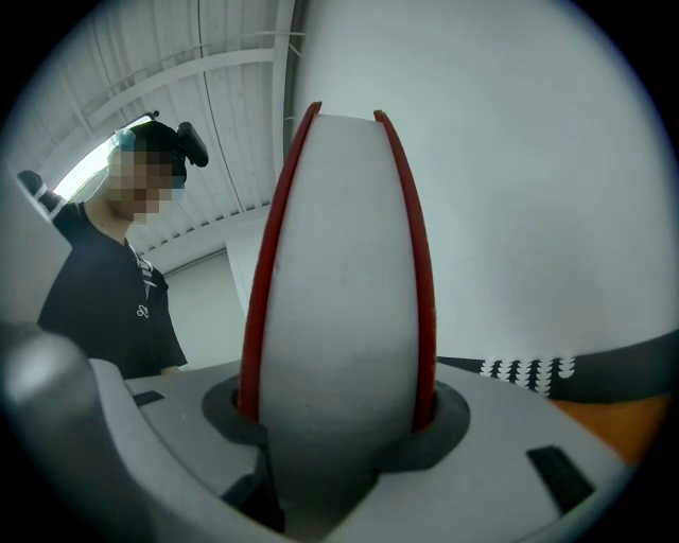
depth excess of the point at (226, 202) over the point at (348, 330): 155cm
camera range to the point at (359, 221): 8cm
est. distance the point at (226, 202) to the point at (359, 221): 222cm
